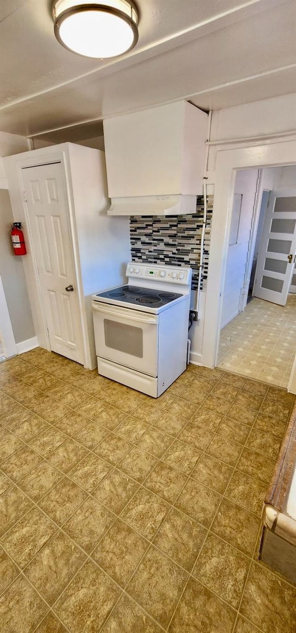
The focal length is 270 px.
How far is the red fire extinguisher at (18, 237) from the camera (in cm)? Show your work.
Opposite edges: (14, 222), (20, 256)
Physical size ≈ 33.9 cm
Apparent size = √((20 - 14)² + (256 - 222)²) = 35 px
Depth = focal length × physical size / apparent size = 270 × 33.9 / 35 = 261.5 cm
